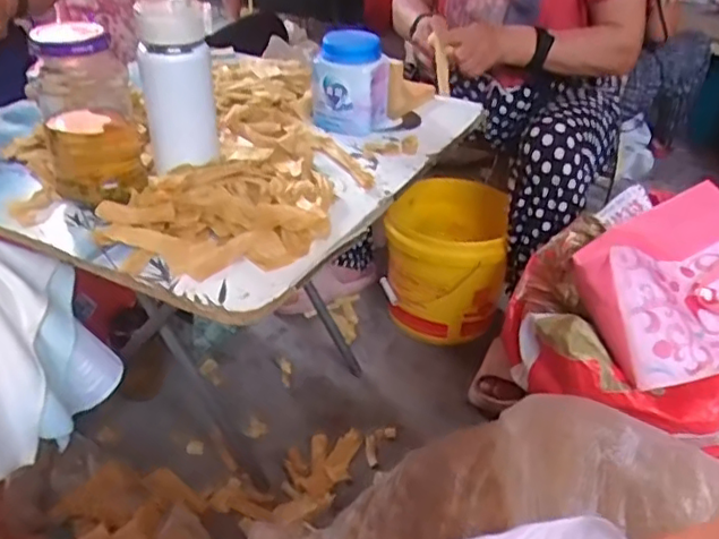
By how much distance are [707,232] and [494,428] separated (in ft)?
1.310

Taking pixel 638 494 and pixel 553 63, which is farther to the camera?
pixel 553 63

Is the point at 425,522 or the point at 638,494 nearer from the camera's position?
the point at 638,494

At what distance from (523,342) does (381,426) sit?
0.364 m

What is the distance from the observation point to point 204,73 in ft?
2.219

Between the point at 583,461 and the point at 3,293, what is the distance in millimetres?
613

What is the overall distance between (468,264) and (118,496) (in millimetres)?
653

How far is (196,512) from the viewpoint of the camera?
0.924 metres

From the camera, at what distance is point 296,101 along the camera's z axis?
3.028 feet

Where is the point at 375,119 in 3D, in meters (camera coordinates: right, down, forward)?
(0.021, -0.200, 0.890)

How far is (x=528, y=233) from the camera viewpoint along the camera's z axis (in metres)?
1.072

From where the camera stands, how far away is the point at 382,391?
118.0cm

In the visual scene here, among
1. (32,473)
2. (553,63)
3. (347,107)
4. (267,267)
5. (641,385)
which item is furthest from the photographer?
(553,63)

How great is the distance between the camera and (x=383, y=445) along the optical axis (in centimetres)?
108.8

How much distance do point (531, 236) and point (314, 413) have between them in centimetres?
47.1

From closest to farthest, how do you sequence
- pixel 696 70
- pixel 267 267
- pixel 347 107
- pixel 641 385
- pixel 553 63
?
1. pixel 267 267
2. pixel 641 385
3. pixel 347 107
4. pixel 553 63
5. pixel 696 70

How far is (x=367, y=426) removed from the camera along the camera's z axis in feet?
3.772

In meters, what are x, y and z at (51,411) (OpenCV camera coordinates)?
(-0.332, 0.153, 0.720)

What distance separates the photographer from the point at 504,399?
112.8cm

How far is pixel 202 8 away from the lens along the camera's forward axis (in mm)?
652

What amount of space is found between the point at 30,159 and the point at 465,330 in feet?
2.573

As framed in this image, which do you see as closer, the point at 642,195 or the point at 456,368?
the point at 642,195

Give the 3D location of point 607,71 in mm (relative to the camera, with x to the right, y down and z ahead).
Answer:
(425, -339, 1145)
